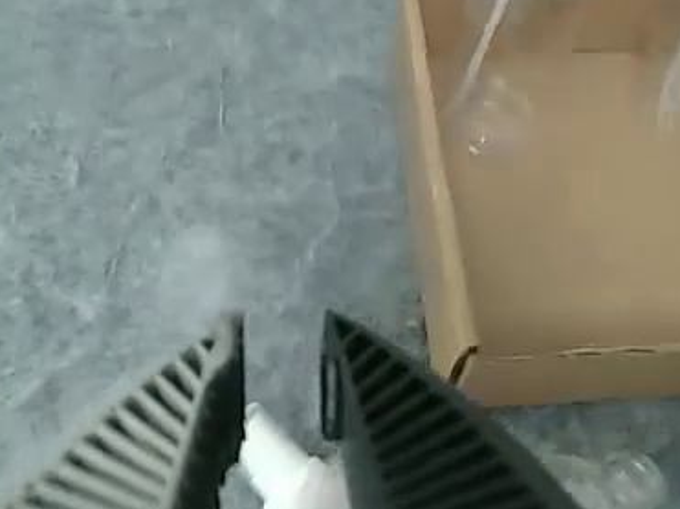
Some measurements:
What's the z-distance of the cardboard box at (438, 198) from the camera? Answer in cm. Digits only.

25.3

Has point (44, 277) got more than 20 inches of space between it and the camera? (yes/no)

no

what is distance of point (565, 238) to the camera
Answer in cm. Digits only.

30.5

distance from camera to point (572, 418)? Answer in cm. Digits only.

27.6

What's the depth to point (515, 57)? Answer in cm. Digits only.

34.3

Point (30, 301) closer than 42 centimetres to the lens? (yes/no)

yes

